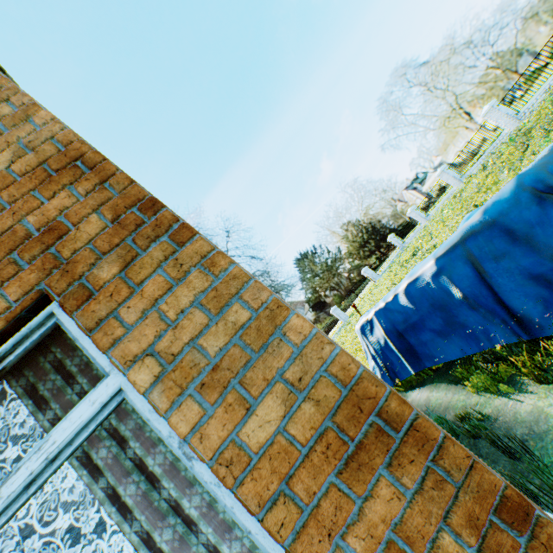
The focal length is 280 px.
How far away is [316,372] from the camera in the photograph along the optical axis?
1281mm

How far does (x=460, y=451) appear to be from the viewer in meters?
1.14

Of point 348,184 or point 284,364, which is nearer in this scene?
point 284,364

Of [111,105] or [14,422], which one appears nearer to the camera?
[14,422]

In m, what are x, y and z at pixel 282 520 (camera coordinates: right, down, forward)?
(0.02, 0.93, 1.05)

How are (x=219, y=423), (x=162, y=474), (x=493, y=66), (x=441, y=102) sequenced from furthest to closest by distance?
(x=441, y=102) → (x=493, y=66) → (x=162, y=474) → (x=219, y=423)

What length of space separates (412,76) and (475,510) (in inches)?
2828

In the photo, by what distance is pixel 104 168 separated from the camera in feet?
5.50

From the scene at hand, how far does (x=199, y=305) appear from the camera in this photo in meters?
1.41

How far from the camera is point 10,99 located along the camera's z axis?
194 cm

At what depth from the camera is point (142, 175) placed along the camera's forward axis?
68.6 metres

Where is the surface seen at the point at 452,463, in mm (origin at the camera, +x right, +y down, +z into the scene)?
(711, 757, 1118)

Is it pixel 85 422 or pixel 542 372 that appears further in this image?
pixel 542 372

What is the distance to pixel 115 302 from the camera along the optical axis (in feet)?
4.50

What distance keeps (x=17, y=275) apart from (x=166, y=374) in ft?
3.25

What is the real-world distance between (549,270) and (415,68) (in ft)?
227

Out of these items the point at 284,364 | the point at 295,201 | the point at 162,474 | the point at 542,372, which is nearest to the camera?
the point at 284,364

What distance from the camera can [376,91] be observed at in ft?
190

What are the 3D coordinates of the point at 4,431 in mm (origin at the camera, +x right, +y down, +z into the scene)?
(-2812, 1605, 2861)

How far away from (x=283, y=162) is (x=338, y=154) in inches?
539

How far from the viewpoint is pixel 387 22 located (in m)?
50.2

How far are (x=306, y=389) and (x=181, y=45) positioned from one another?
244 feet

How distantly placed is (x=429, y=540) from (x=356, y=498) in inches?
11.6
